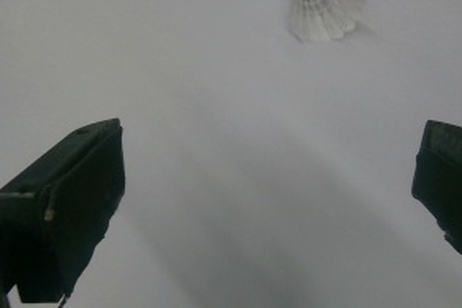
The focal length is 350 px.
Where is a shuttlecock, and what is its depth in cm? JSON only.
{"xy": [325, 3], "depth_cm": 32.7}
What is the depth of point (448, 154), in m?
0.078
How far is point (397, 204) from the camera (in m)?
0.233
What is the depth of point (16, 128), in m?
0.239
